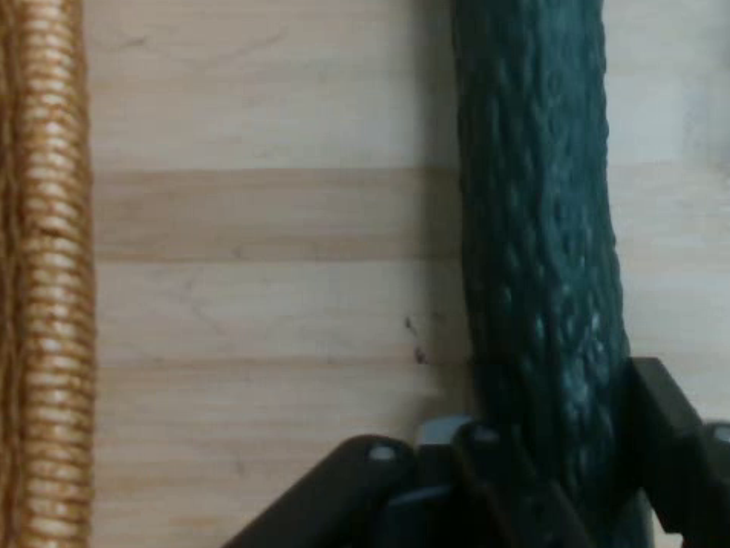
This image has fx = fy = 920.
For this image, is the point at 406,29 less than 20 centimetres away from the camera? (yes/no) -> no
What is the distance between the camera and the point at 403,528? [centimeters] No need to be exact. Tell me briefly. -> From the viewpoint of this photo, the point at 403,528 is 13 centimetres away.
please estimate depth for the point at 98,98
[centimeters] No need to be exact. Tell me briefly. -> From the lens, the point at 98,98 is about 24 centimetres away.
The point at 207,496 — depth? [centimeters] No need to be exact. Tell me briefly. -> From the lens, the point at 207,496 is about 22 centimetres away.
